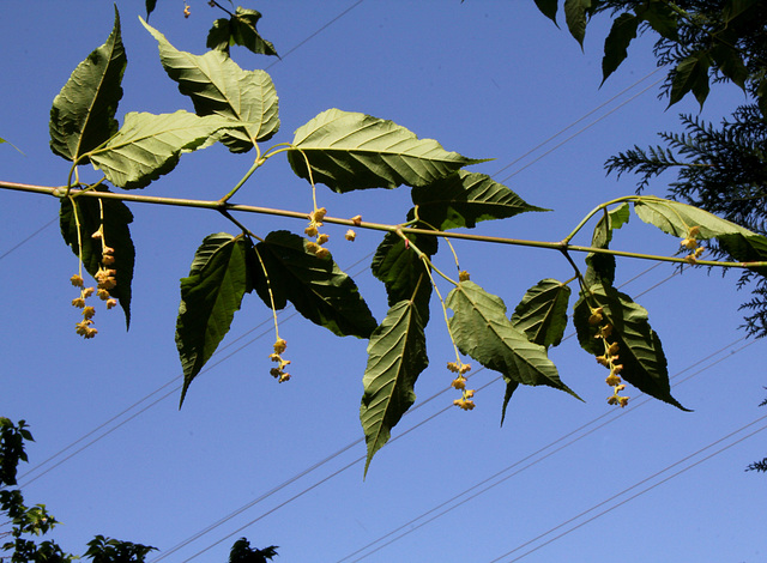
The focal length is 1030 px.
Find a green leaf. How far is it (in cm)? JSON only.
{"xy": [367, 152], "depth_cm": 48.4}
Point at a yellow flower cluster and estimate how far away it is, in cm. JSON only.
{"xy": [100, 290], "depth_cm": 46.2}
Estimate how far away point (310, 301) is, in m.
0.510
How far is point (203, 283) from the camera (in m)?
0.496
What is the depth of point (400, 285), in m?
0.533
